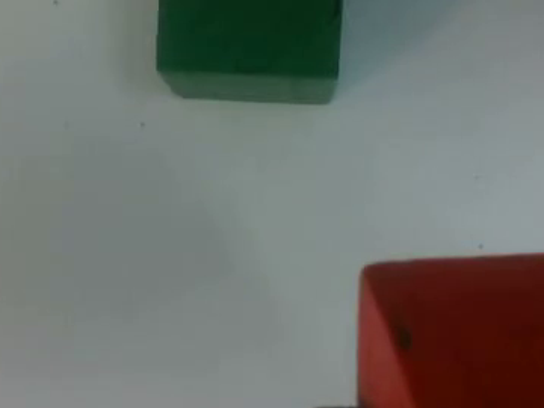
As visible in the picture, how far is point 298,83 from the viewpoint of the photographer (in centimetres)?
25.5

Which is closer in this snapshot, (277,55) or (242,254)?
(277,55)

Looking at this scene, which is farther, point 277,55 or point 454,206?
point 454,206

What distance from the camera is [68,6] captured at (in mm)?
299

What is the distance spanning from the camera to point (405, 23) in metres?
0.296

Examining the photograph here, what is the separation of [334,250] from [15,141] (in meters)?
0.109

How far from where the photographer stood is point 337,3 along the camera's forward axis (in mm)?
246

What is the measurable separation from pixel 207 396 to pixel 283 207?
2.54 inches

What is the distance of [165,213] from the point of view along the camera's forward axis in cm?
29.5

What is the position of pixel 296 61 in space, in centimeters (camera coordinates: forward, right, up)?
(24.6, 0.6, 3.8)

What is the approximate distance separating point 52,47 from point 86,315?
0.288 feet

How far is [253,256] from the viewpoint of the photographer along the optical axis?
29.3cm

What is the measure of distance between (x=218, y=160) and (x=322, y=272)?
4.8 centimetres

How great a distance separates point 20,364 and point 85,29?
0.363 feet

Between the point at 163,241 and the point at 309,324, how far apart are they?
5.3cm

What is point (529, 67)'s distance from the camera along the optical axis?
0.294 metres

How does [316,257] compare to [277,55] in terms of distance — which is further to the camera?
[316,257]

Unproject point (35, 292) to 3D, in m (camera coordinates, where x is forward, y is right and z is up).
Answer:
(0.295, -0.076, -0.029)

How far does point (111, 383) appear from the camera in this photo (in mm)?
292

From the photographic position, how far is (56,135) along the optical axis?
29.7cm

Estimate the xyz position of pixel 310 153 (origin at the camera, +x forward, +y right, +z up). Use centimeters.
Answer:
(29.4, 1.2, 1.6)
